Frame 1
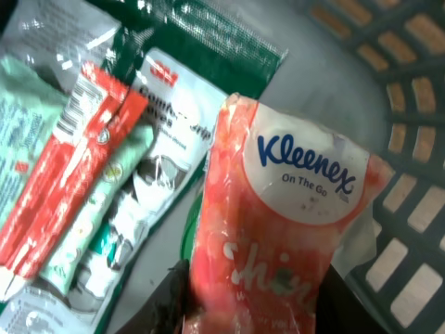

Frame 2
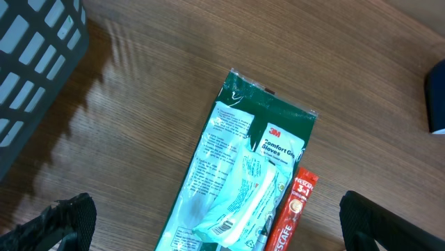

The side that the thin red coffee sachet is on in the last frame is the right.
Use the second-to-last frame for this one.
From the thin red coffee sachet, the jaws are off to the right as seen in the photo.
